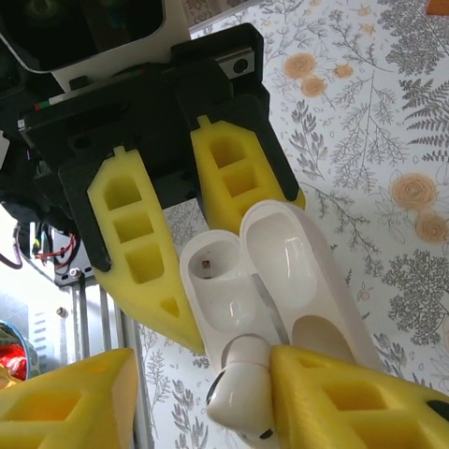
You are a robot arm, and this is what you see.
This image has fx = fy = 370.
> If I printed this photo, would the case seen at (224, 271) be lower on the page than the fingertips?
No.
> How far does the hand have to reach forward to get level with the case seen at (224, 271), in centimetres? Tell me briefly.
Around 2.4 cm to go.
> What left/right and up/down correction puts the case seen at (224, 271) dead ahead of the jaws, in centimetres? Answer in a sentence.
That's 0.7 cm right and 1.3 cm up.
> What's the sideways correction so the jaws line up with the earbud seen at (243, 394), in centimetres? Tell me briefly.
Best guess: 0.9 cm right.
